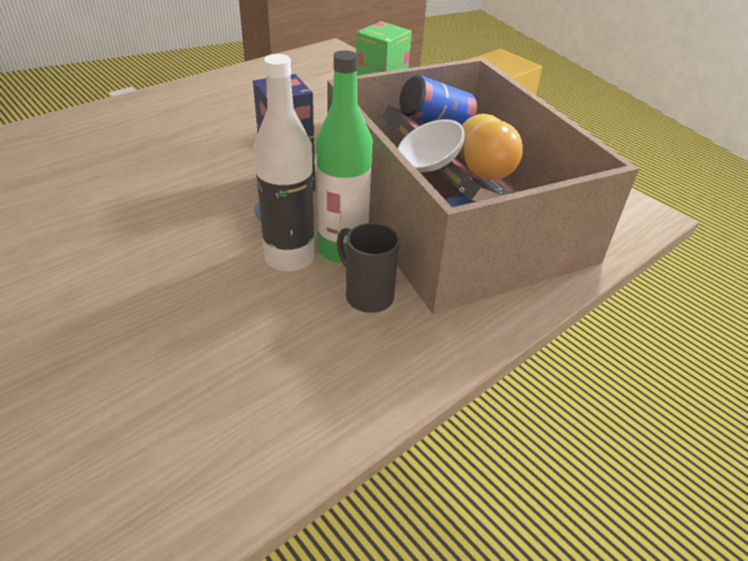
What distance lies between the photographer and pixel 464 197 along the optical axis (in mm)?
915

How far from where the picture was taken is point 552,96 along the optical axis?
350.0 cm

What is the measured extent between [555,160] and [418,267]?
309mm

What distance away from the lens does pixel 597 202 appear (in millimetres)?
830

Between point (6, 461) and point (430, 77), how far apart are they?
843mm

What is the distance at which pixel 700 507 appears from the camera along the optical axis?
5.339 feet

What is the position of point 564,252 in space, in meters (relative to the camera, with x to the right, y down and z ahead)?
(0.276, -0.040, 0.873)

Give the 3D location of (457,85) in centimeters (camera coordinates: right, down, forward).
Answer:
(15.1, -35.2, 108.8)

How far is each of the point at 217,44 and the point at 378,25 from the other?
312.3cm

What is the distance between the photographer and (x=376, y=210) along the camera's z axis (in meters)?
0.931

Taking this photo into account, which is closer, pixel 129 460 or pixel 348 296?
pixel 129 460

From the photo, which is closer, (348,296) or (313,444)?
(313,444)

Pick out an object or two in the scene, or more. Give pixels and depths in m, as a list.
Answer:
- bowl (433,144): 0.916 m
- mug (369,269): 0.778 m

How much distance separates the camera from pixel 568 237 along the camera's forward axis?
0.852 metres

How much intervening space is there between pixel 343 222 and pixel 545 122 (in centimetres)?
37.2

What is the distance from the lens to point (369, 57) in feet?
3.526

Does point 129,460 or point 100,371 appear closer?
point 129,460

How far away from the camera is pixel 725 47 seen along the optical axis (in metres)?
2.986
